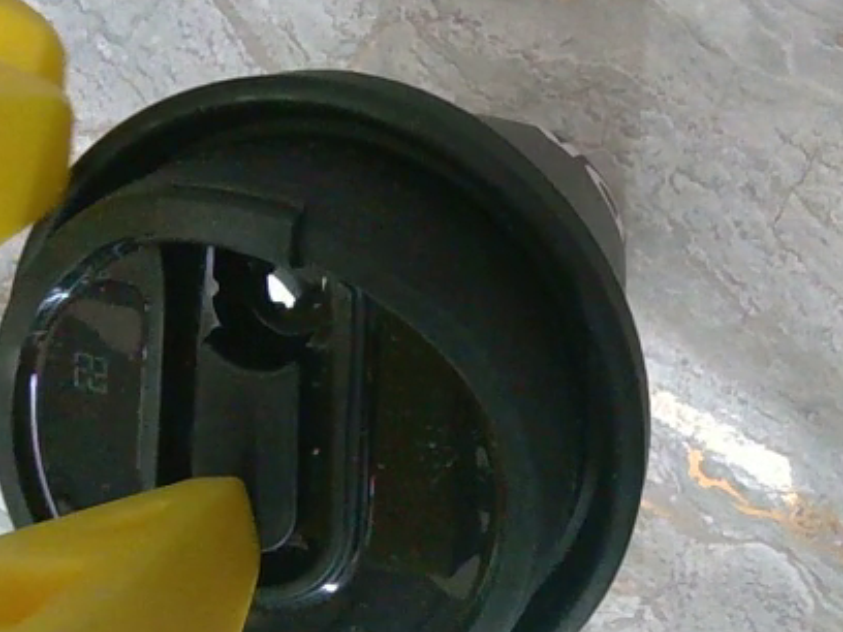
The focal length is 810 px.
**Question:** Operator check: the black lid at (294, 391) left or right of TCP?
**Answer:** left

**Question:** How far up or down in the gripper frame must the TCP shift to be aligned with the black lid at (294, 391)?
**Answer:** up: 1.2 cm

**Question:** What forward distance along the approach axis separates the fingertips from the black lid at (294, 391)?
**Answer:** 0.6 cm

